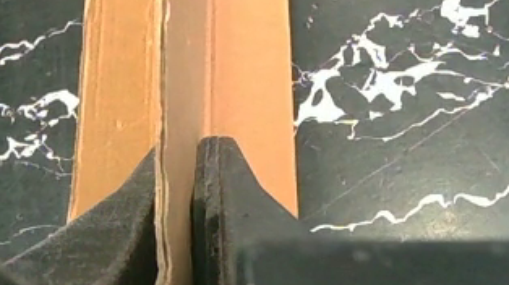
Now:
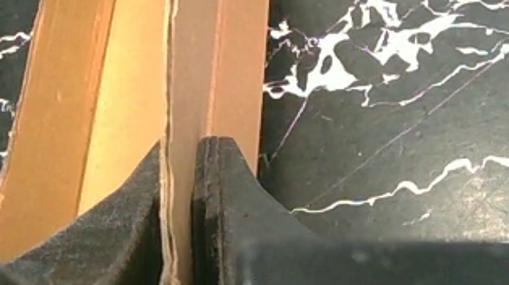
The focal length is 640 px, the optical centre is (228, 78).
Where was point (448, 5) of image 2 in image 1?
[431, 53]
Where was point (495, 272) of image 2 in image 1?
on the gripper
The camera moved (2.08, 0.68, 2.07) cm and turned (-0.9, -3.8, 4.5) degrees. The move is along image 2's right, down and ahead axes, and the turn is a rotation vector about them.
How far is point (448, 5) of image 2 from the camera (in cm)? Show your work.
Same point in image 1: (431, 53)
Lens distortion: small
Corrected for the turn = (431, 53) rotated by (0.9, 3.8, -4.5) degrees = (476, 24)
Parallax in x = 476 - 448 = 28 px
Pixels from centre = 476 - 228 = 248 px
Depth = (focal length · move right - pixels from centre · move ahead) / parallax = (640 · 2.08 - 248 · 2.07) / 28 = (1331.2 - 513.36) / 28 = 817.84 / 28 = 29.2 cm
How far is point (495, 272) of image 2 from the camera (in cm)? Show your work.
Same point in image 1: it moves with the camera, so can't triangulate
Estimated depth ≈ 3.9 cm
